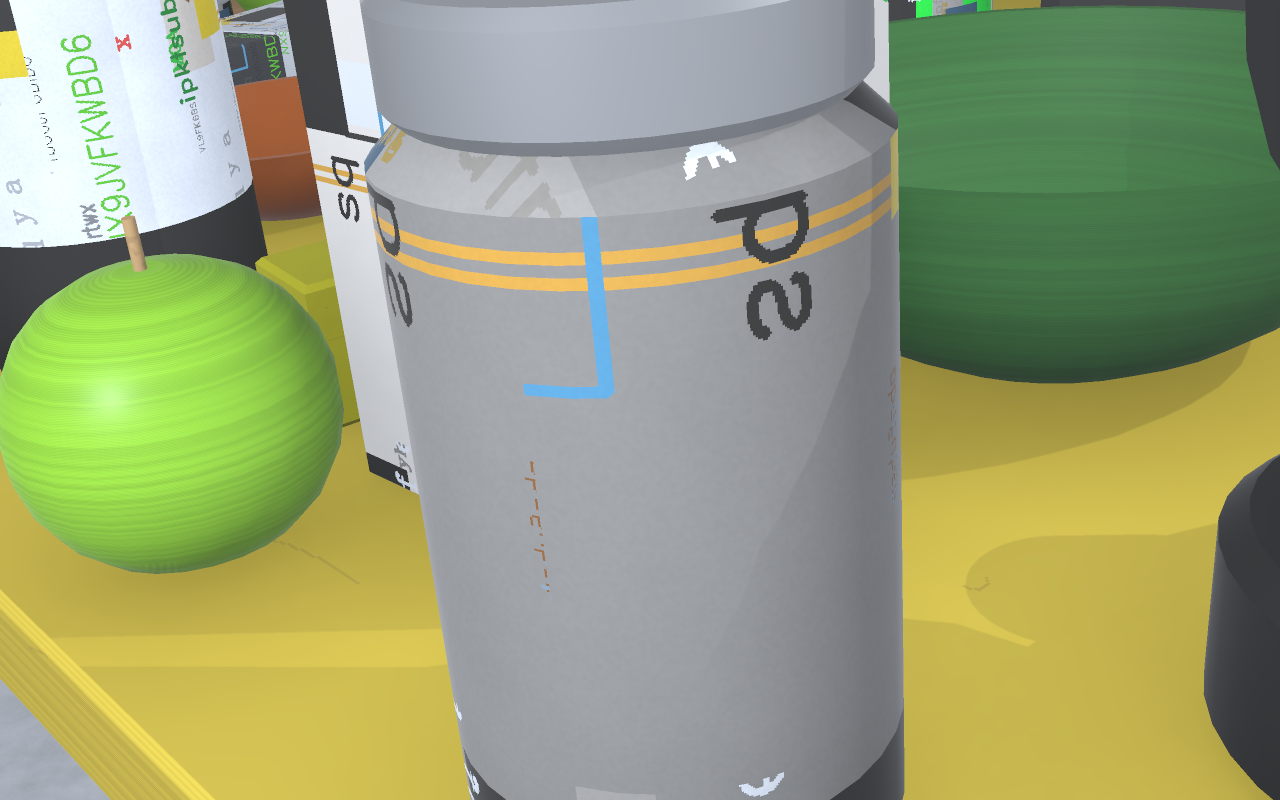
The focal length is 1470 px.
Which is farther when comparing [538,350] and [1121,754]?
[1121,754]

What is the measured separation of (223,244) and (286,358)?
12.3 cm

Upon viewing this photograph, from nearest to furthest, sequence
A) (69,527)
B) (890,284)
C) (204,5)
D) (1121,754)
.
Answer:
(890,284), (1121,754), (69,527), (204,5)

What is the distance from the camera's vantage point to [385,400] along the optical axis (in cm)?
30.7

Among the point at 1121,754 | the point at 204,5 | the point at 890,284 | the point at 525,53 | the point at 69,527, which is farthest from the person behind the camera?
the point at 204,5

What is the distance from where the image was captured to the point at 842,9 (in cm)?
15.2

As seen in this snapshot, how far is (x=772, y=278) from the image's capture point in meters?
0.153

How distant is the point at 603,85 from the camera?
0.143 meters

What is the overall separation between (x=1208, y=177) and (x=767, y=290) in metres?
0.283

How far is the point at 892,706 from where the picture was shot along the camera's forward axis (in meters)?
0.193

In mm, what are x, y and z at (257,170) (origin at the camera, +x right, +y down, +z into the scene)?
(-120, -72, 462)

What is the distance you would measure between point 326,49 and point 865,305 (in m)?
0.150

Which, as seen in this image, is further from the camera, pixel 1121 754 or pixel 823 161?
pixel 1121 754

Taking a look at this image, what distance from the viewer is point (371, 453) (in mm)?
320

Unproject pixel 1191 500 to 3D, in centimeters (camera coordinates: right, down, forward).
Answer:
(10.7, 1.9, 28.4)

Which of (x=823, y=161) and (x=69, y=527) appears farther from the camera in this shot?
(x=69, y=527)

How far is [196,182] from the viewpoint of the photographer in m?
0.372

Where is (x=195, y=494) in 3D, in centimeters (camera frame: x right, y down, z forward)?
(-7.9, 1.7, 26.3)

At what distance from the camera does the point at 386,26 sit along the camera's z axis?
153 mm

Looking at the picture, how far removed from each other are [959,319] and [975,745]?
0.102m

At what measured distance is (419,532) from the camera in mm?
298

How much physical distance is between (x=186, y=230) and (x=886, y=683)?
248 mm
